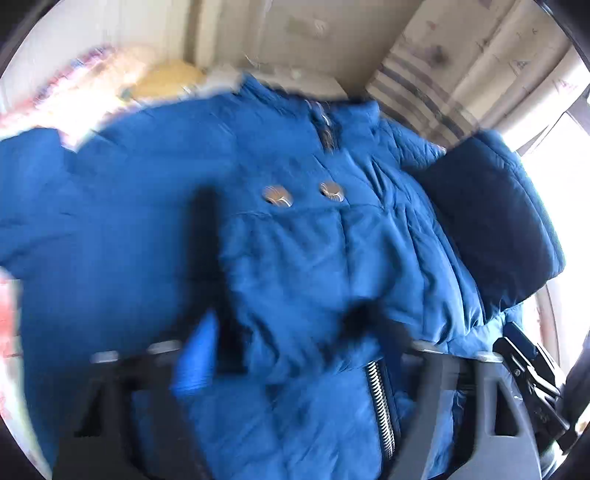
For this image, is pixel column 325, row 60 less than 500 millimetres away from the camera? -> no
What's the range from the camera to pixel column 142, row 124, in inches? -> around 6.7 inches
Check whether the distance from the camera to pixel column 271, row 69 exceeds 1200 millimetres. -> no
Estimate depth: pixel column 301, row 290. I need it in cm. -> around 9.9 centimetres
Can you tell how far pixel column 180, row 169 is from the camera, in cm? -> around 16.1 centimetres
